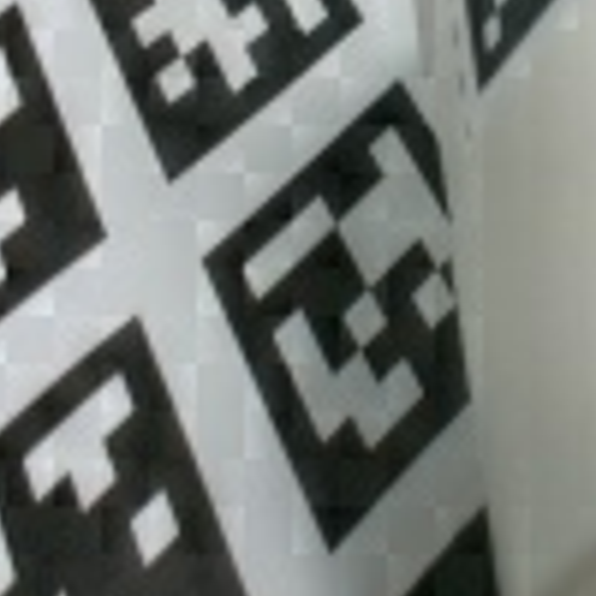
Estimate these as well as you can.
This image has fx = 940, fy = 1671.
What's the distance between the marker board @ (x=128, y=259) and point (x=235, y=14)? 4.4cm
What's the depth to the marker board @ (x=128, y=259)? 19.4cm
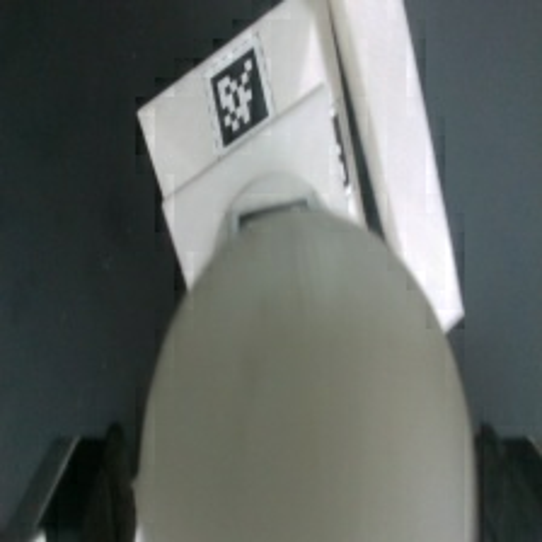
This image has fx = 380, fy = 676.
What's the distance between the bulb @ (x=303, y=388) and point (x=506, y=146)? 18.0cm
What's the depth to point (x=523, y=352)? 22.7cm
